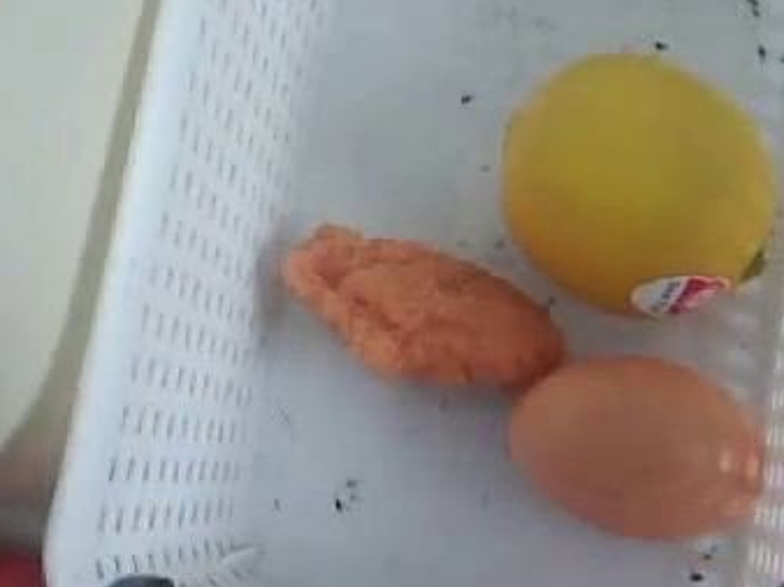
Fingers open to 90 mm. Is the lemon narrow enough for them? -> yes
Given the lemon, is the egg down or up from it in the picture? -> down
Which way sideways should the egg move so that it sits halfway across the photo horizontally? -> left
